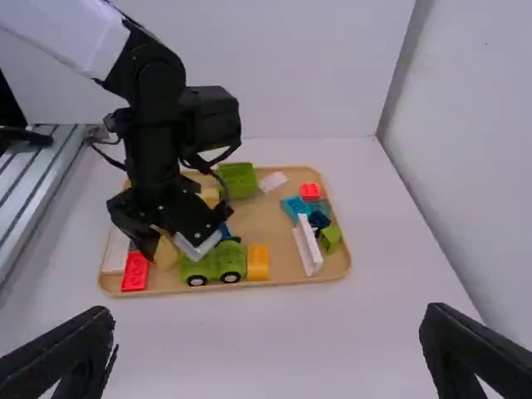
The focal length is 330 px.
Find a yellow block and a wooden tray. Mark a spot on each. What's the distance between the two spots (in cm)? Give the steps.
Yellow block: at (258, 251), depth ≈ 50.0 cm
Wooden tray: at (259, 220), depth ≈ 57.4 cm
Difference in the image plane ≈ 4.3 cm
Depth difference = 57.4 − 50.0 = 7.4 cm
Distance = √(difference in the image plane² + depth difference²) = √(4.3² + 7.4²) = 8.6 cm
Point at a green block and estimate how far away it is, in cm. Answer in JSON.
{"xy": [238, 176], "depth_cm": 60.5}
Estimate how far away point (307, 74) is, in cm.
67.7
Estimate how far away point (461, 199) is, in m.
0.537
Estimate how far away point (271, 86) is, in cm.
68.9
